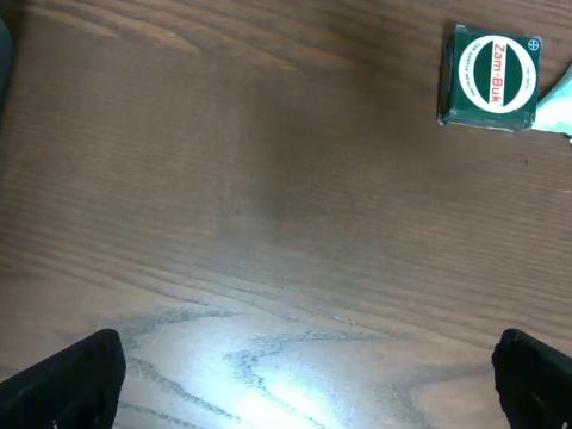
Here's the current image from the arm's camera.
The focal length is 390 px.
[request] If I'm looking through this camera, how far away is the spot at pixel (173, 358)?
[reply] 277 millimeters
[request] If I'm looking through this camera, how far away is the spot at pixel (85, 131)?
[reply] 287 millimeters
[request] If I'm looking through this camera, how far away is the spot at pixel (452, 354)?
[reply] 273 millimeters
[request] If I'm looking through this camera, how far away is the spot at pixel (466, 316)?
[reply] 275 millimeters
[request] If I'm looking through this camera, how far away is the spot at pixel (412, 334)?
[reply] 275 millimeters
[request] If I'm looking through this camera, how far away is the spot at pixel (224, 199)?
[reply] 283 millimeters
